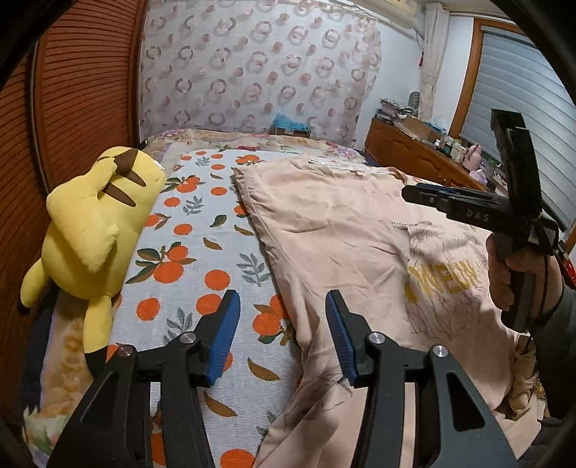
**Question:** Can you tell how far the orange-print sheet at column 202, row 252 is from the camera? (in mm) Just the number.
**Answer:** 192

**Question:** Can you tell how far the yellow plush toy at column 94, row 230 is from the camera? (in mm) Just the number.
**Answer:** 271

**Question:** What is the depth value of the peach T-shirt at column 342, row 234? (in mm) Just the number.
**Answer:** 225

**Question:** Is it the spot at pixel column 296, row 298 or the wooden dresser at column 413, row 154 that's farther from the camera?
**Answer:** wooden dresser at column 413, row 154

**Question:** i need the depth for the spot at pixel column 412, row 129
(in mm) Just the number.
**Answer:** 1536

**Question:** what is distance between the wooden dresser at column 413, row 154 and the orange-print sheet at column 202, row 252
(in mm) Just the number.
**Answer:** 1913

